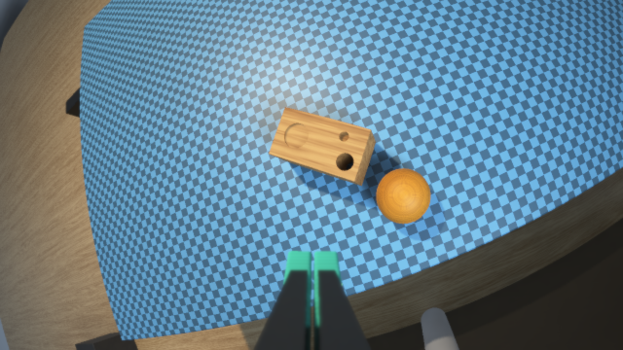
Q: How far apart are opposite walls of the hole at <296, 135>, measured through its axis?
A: 0.03 metres
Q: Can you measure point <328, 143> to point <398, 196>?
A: 0.10 metres
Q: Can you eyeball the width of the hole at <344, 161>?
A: 0.02 metres
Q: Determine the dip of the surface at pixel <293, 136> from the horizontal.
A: 0 degrees
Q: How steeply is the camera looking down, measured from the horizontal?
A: 72 degrees
